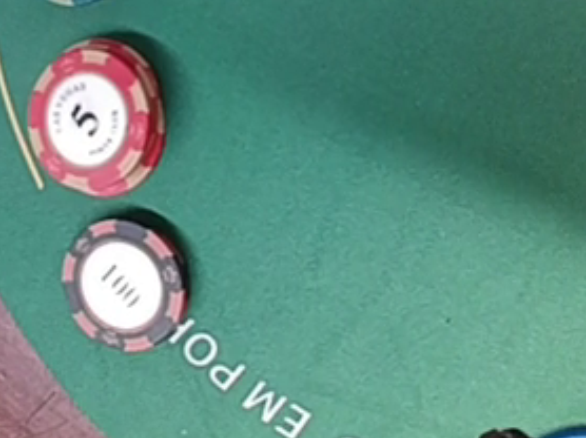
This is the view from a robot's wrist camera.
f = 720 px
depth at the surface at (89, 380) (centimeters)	22
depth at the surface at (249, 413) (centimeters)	21
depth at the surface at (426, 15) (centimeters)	18
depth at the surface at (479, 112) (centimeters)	18
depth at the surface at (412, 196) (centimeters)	19
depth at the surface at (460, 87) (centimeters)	18
